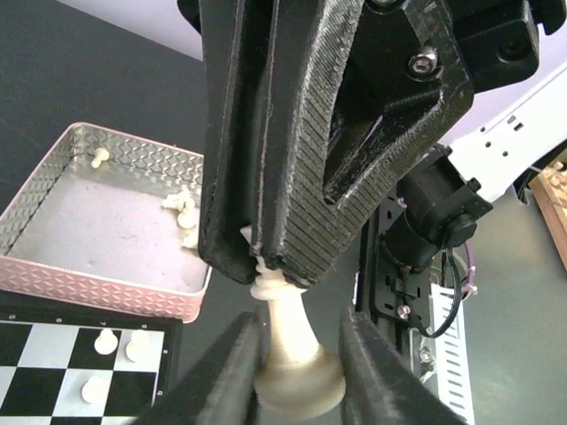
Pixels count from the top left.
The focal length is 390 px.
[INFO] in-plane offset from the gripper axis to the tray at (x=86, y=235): left by 21 cm, then down by 12 cm
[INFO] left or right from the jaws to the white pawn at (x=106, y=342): left
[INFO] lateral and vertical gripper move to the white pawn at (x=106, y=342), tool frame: left by 15 cm, then down by 16 cm
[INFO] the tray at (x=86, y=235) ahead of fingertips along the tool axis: 24 cm
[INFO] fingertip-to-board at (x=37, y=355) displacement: left by 19 cm, then down by 15 cm, then forward by 13 cm
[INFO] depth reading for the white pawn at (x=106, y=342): 30 cm
